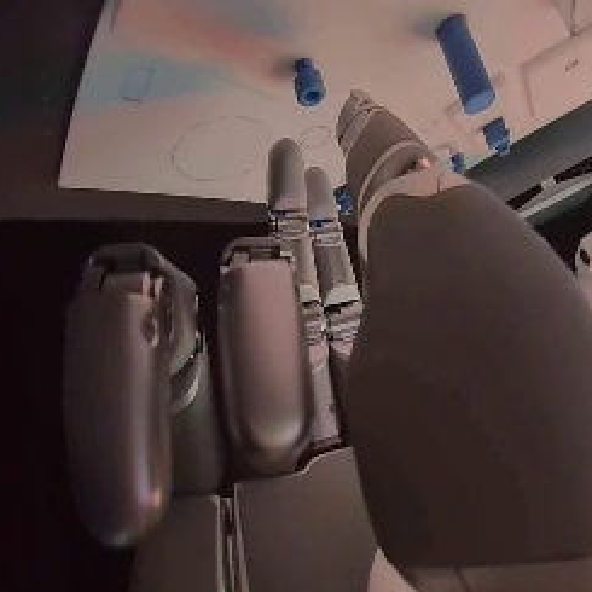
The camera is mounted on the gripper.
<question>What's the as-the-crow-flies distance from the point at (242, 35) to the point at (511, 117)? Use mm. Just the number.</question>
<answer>250</answer>
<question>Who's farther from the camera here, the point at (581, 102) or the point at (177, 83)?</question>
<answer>point at (581, 102)</answer>
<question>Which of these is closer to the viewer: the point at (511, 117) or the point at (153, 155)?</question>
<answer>point at (153, 155)</answer>
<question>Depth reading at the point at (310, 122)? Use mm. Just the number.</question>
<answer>193</answer>
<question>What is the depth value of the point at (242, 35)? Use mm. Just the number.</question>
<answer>123</answer>
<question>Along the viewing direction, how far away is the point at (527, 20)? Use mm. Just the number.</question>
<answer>128</answer>
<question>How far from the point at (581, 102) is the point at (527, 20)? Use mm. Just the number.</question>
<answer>200</answer>
